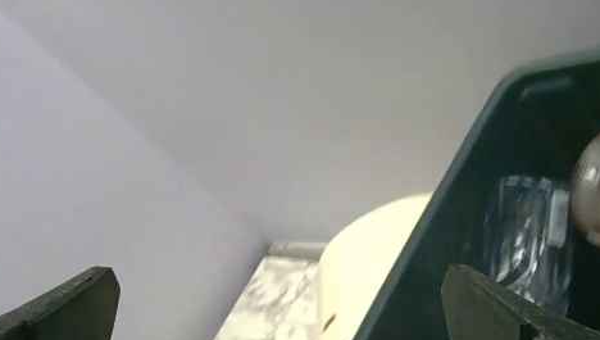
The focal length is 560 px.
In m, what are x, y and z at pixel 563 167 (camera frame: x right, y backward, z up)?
(0.204, -0.429, 0.002)

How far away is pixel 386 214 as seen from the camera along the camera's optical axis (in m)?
0.541

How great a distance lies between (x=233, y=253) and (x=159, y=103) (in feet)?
1.219

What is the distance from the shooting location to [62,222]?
91.8 centimetres

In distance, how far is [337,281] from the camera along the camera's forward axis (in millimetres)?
529

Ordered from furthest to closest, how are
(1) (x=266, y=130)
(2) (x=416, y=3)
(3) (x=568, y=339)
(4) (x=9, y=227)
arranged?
(4) (x=9, y=227) > (1) (x=266, y=130) > (2) (x=416, y=3) > (3) (x=568, y=339)

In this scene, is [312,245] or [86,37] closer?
[86,37]

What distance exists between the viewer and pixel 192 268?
3.498 feet

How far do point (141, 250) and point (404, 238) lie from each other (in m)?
0.636

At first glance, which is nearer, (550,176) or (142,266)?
(550,176)

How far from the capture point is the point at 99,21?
0.774 metres

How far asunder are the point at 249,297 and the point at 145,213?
0.818 feet

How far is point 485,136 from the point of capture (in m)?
0.388

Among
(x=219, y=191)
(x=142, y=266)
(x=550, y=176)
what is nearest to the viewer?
(x=550, y=176)

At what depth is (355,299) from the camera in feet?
1.605

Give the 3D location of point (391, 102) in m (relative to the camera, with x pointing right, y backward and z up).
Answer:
(0.100, -0.612, 0.073)

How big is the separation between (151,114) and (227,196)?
0.727 feet

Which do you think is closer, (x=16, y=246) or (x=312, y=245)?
(x=16, y=246)

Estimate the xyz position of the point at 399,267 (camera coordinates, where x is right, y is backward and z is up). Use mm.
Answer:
(63, -352, -62)

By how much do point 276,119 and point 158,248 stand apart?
1.336 feet

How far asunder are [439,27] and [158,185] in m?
0.681

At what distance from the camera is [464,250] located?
1.222ft

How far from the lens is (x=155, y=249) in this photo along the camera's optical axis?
1021mm
